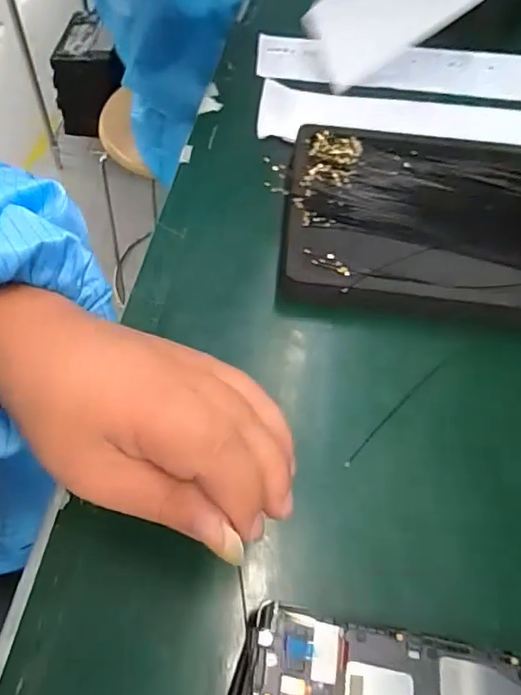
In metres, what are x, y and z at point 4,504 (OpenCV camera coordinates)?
(-0.158, 0.096, 0.291)

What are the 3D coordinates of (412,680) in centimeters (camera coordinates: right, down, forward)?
(6.1, 13.9, 22.1)

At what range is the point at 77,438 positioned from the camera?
6.50 inches

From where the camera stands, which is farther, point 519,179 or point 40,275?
point 519,179

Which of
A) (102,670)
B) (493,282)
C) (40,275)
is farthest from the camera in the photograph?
(493,282)

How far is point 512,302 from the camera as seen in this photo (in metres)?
0.344

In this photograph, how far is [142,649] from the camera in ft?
0.772

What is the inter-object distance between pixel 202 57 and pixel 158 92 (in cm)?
10.9

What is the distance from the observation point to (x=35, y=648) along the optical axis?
226 mm

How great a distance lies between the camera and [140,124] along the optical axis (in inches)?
32.51

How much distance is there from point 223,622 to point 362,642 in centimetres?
6.4

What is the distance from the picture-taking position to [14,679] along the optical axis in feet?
0.712

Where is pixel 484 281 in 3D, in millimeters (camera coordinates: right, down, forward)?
(137, -41, 356)

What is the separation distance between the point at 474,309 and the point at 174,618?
0.249 metres

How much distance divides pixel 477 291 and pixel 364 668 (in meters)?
0.227

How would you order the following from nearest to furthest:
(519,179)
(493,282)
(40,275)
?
(40,275)
(493,282)
(519,179)

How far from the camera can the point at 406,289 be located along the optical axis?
341 millimetres

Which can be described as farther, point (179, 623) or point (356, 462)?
point (356, 462)

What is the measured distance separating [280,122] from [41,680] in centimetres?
41.6

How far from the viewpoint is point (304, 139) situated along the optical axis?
411mm

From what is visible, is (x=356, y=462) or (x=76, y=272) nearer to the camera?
(x=76, y=272)

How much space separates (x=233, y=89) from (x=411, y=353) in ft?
0.979

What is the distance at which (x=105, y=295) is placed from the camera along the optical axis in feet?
0.743
